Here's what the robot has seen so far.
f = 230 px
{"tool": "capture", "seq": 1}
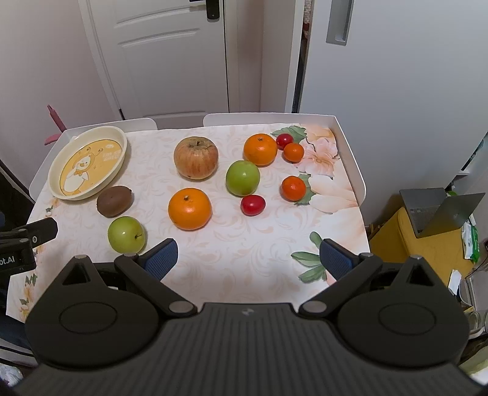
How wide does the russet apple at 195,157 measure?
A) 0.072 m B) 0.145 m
A
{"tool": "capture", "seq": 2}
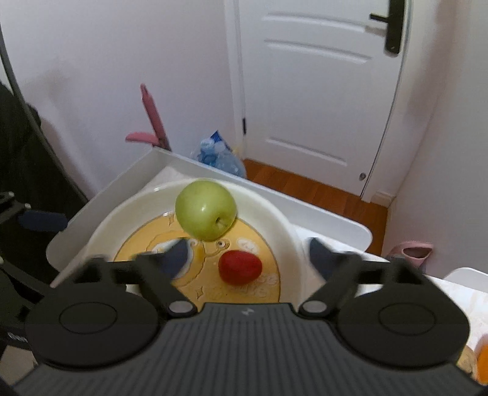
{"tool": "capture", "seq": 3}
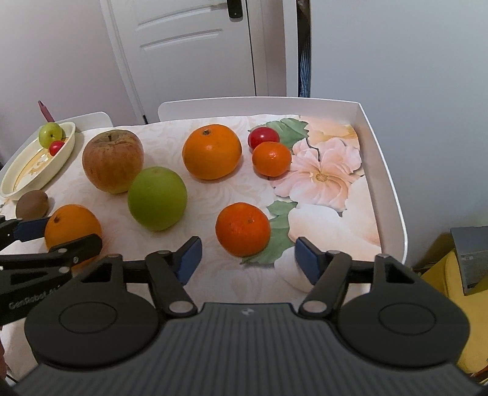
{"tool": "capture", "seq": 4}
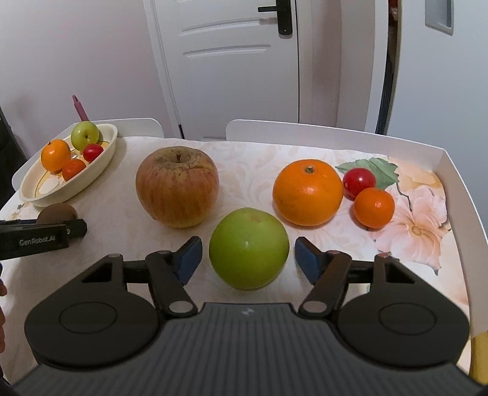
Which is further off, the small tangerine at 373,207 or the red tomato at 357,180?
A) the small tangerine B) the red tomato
B
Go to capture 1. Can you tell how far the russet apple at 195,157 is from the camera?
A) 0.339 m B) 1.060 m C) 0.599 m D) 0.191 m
A
